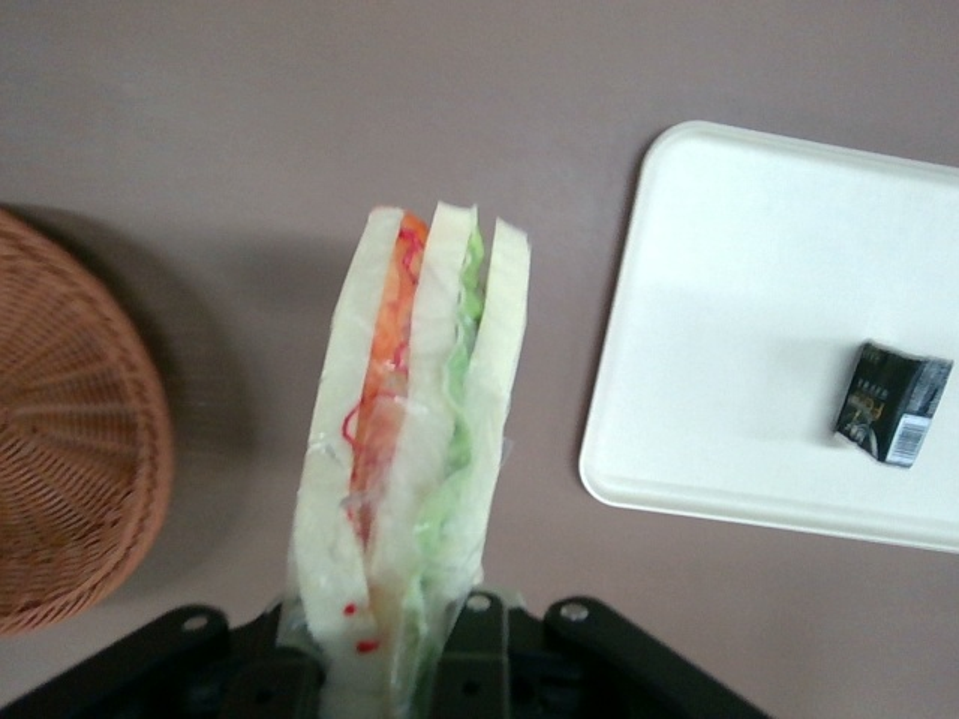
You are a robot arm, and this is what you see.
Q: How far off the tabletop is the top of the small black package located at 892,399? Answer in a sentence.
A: Its top is 2.3 inches up.
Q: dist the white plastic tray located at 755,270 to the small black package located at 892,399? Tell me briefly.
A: 4.7 inches
